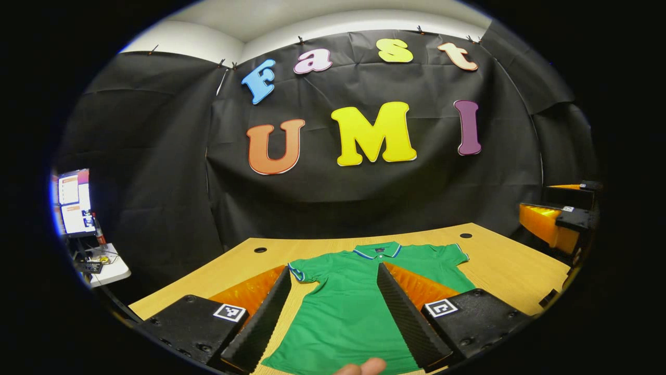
relative depth the spot at (x=283, y=94) wrt the shirt at (x=344, y=307):
30.9 cm
camera depth of the spot at (x=400, y=154):
55.5 cm
true distance the shirt at (x=344, y=307) to the spot at (x=400, y=154):
55.6 cm
